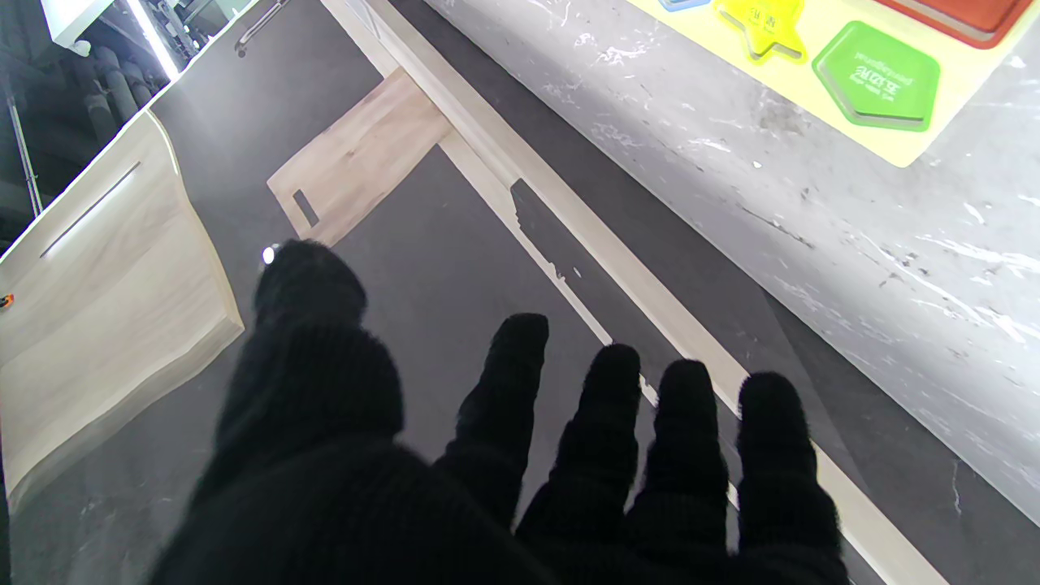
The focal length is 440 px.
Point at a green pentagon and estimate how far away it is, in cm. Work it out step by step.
Location: (877, 77)
Opposite edges: (820, 54), (932, 110)
Span in the image = sqrt((932 - 820)^2 + (110 - 54)^2) = 125 px
Physical span: about 4.6 cm
Depth = focal length * physical span / span in the image = 440 * 4.6 / 125 = 16.2 cm
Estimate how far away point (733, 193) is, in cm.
35.2
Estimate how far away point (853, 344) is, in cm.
38.2
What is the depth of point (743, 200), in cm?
34.8
